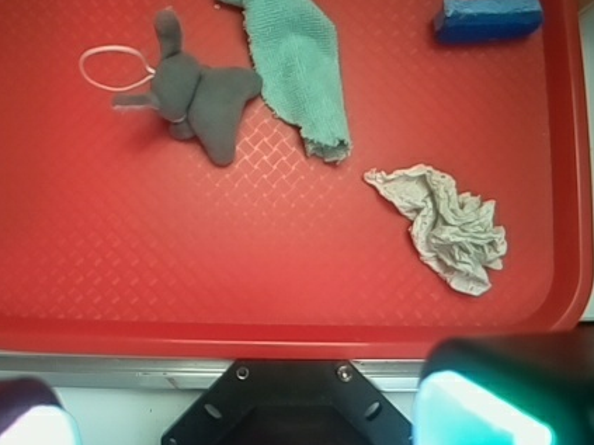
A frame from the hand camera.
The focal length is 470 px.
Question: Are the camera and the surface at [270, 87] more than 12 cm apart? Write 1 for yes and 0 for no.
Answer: 1

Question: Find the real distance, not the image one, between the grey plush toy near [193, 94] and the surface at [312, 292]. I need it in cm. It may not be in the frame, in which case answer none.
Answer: Approximately 13.9 cm.

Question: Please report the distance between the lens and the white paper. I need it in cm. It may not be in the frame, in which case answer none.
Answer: Somewhere near 28.4 cm.

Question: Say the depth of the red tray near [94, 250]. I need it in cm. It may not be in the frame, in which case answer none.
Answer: It's about 28.0 cm away.

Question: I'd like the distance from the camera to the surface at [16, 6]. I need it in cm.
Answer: Roughly 29.0 cm from the viewpoint.

